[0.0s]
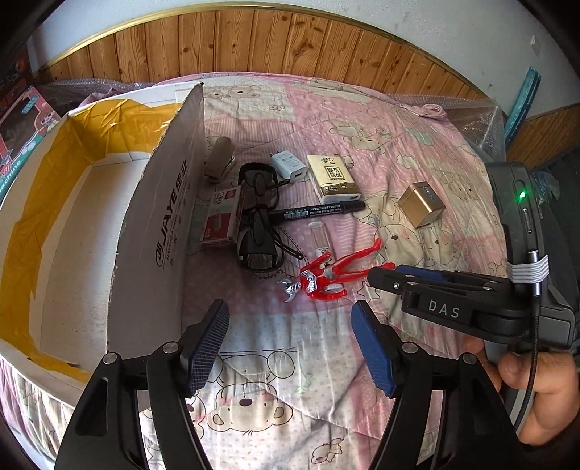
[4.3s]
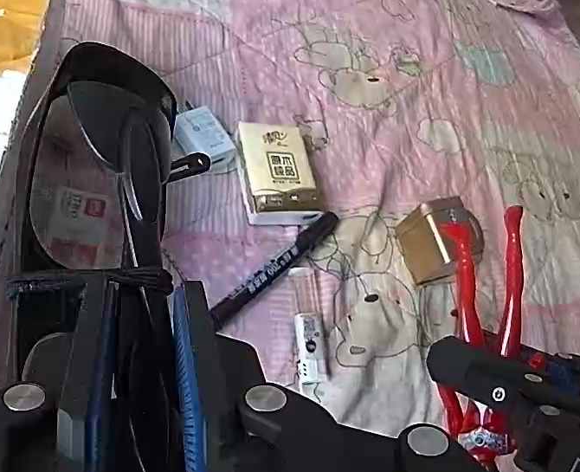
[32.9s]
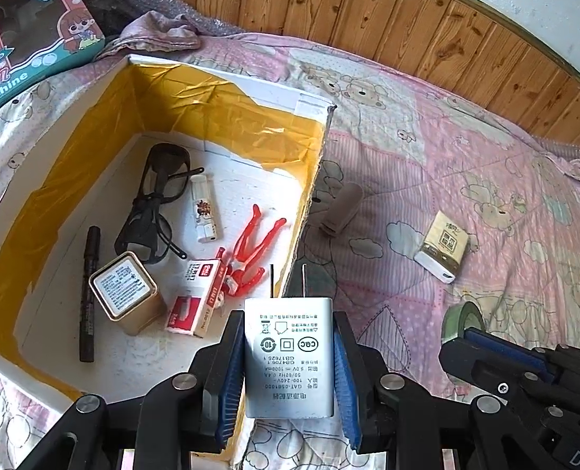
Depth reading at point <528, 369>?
~10.6 centimeters
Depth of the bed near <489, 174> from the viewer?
~49.4 centimeters
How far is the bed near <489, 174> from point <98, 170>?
~59.6 centimeters
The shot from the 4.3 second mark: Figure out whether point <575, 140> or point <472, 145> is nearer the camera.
point <472, 145>
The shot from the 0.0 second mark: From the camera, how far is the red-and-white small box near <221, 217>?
~22.7 centimeters
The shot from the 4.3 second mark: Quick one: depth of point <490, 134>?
~57.3 centimeters
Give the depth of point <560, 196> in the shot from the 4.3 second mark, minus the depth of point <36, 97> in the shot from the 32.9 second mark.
25.4 centimeters
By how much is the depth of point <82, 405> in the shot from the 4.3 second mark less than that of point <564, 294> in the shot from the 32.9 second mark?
31.2 centimeters
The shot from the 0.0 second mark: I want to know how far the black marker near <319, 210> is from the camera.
~26.5 centimeters
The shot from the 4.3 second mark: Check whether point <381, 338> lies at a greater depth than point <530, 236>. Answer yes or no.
no
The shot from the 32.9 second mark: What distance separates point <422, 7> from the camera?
~44.6 centimeters
